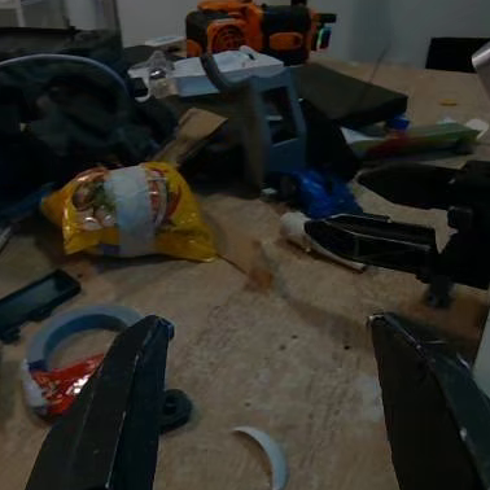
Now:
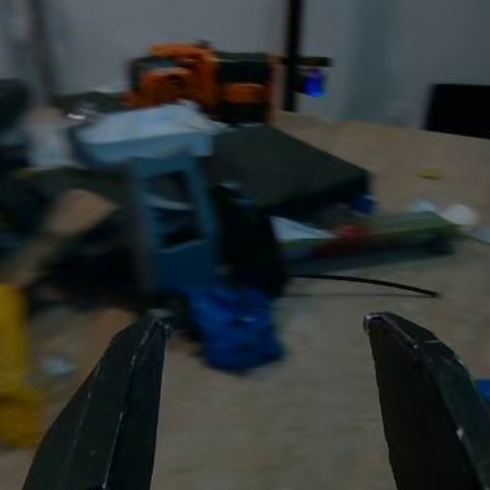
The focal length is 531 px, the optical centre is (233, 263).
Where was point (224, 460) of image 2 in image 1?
[342, 265]
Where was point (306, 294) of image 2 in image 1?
[370, 179]
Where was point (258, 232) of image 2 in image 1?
[334, 134]
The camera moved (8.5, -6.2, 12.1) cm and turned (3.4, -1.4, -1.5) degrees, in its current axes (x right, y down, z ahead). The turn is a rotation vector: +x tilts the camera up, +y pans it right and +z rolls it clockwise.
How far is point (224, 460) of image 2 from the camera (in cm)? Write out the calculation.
Same point in image 1: (342, 265)
Lens distortion: small
Corrected for the turn = (342, 265) rotated by (-3.4, 1.4, 1.5) degrees = (355, 300)
Parallax in y = 300 - 460 = -160 px
Pixels from centre = 300 - 263 = 37 px
Depth = (focal length * move down - pixels from centre * move ahead) / parallax = (531 * (-6.2) - 37 * 12.1) / (-160) = (-3292.2 - 447.7) / (-160) = -3739.9 / (-160) = 23.4 cm
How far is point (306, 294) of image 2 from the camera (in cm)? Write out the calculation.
Same point in image 1: (370, 179)
Lens distortion: small
Corrected for the turn = (370, 179) rotated by (-3.4, 1.4, 1.5) degrees = (385, 214)
Parallax in y = 214 - 294 = -80 px
Pixels from centre = 214 - 263 = -49 px
Depth = (focal length * move down - pixels from centre * move ahead) / parallax = (531 * (-6.2) - (-49) * 12.1) / (-80) = (-3292.2 - (-592.9)) / (-80) = -2699.3 / (-80) = 33.7 cm
